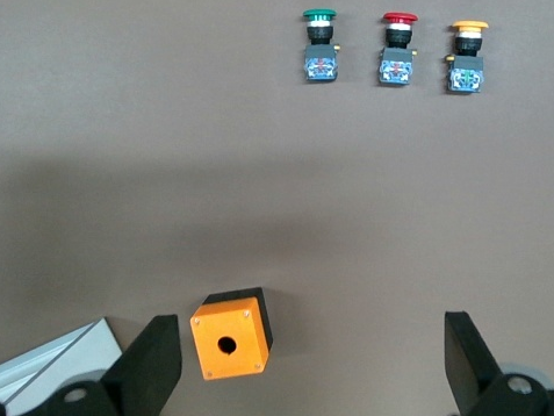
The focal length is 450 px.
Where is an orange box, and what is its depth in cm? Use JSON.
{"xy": [231, 332], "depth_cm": 50.6}
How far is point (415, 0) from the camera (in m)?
0.512
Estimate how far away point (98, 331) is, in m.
0.549
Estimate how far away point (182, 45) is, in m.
0.529
